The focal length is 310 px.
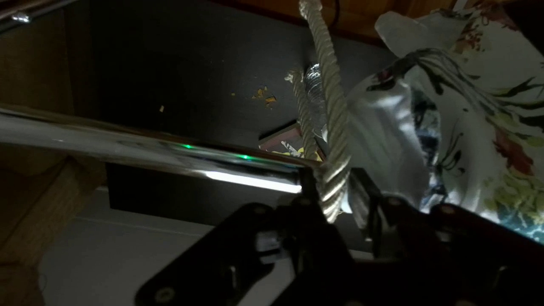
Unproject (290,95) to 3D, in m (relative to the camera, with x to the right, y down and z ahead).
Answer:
(0.034, -0.118, 0.624)

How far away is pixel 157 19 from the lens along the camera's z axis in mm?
542

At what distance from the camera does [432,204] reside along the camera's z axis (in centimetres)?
17.1

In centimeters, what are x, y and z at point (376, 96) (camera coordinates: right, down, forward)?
(6.2, -3.5, 18.8)

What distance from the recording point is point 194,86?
0.619 m

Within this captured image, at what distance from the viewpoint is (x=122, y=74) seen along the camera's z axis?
0.607 meters

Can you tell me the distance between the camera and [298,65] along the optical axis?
22.93 inches

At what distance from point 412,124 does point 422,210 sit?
47 mm

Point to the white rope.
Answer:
(338, 110)

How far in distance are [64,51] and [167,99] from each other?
27.5 centimetres

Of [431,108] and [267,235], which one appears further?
[431,108]

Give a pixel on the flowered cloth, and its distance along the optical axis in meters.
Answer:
(463, 140), 0.180 meters

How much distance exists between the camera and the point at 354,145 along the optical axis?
0.187 m

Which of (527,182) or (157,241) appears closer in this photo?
(527,182)

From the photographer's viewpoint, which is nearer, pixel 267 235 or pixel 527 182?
pixel 267 235

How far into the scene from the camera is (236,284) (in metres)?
0.101

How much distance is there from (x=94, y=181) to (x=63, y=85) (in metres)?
0.349

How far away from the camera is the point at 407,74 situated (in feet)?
0.596

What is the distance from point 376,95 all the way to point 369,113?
0.46 inches

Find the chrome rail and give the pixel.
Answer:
(148,150)
